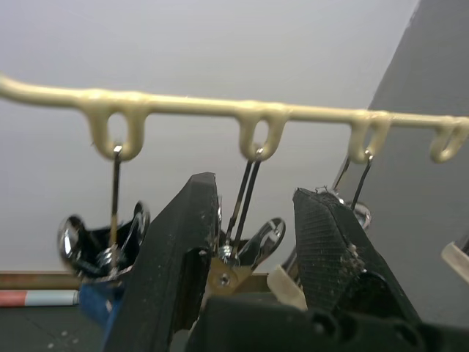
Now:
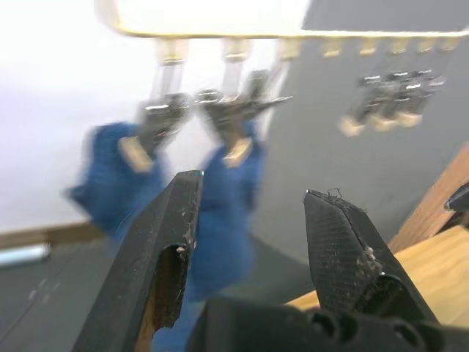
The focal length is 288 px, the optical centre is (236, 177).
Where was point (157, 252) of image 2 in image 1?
on the gripper
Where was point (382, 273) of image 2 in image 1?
on the gripper
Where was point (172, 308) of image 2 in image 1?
on the gripper
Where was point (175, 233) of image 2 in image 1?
on the gripper
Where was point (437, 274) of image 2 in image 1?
out of view
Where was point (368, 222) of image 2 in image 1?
on the gripper
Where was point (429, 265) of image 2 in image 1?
out of view
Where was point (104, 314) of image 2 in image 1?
on the gripper
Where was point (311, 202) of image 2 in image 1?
on the gripper
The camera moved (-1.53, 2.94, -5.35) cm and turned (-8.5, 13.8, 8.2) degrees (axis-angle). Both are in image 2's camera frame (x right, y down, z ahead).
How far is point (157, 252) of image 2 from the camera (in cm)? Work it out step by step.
Same point in image 1: it moves with the camera, so can't triangulate
Estimated depth ≈ 6.2 cm
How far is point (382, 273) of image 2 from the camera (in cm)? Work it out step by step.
Same point in image 1: it moves with the camera, so can't triangulate
Estimated depth ≈ 6.2 cm
